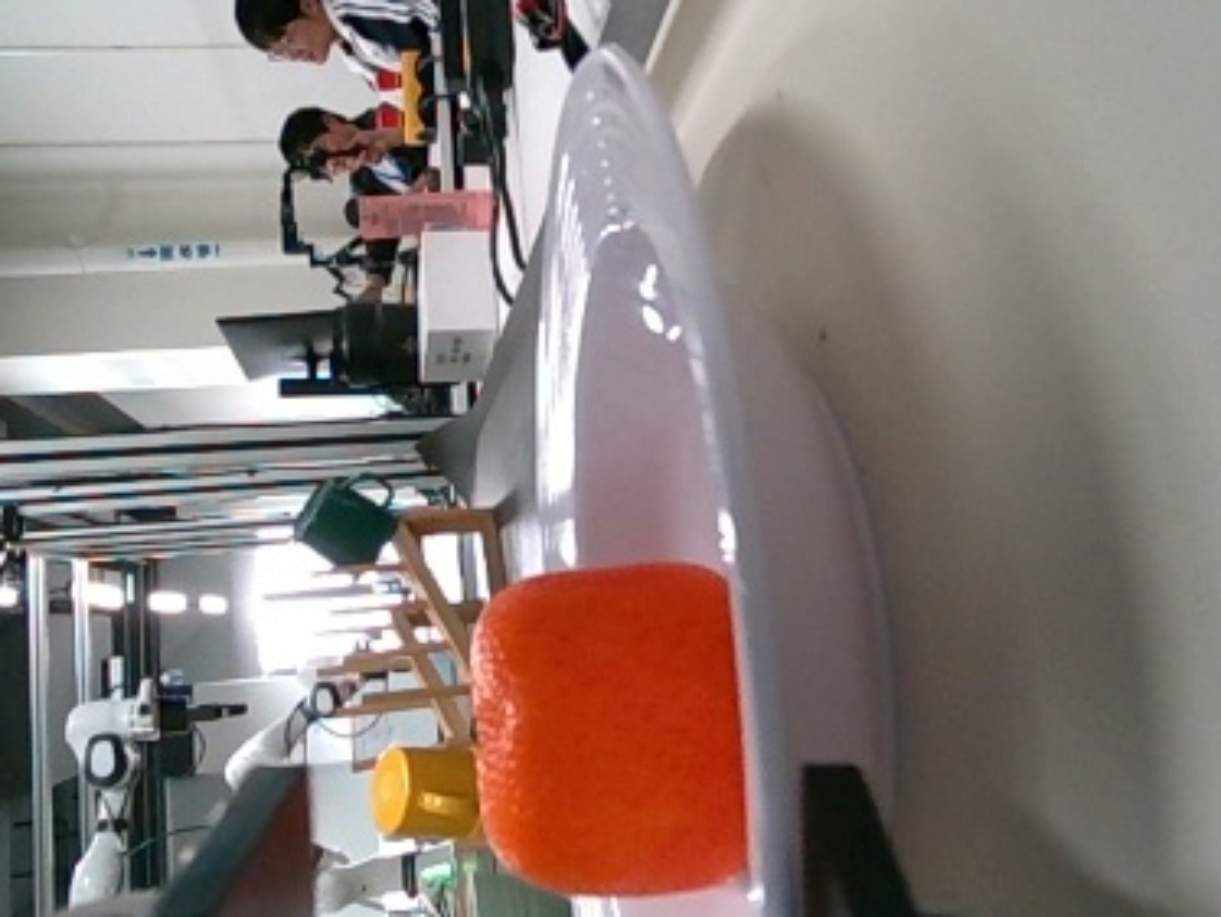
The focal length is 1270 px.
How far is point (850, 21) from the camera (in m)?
0.196
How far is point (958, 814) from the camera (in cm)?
17.5
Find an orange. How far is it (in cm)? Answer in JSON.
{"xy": [608, 713], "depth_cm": 22.8}
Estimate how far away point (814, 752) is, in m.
0.176
